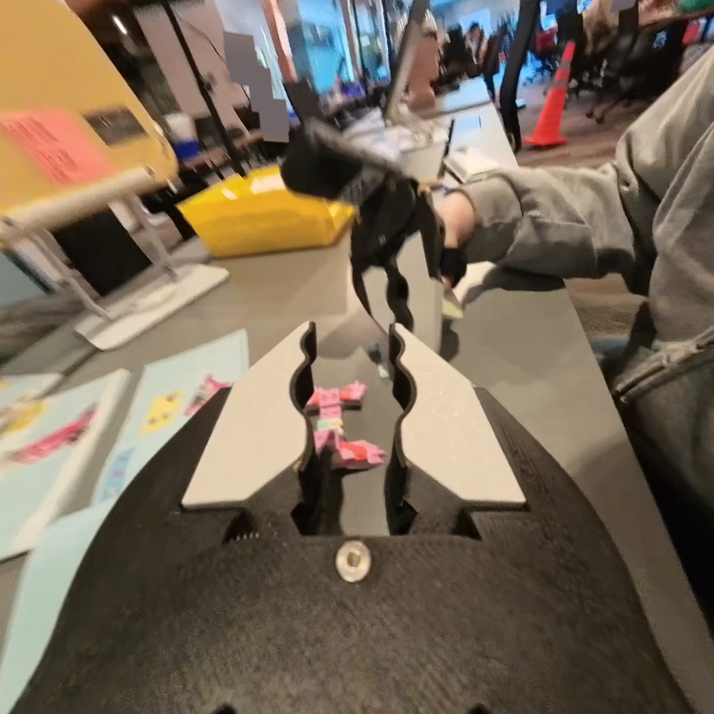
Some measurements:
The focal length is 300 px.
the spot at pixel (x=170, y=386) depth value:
0.32 m
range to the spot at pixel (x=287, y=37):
4.97 m
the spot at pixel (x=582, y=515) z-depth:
0.06 m
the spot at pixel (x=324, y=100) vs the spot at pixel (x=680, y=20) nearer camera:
the spot at pixel (x=680, y=20)
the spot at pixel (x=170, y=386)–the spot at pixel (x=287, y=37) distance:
7.14 m
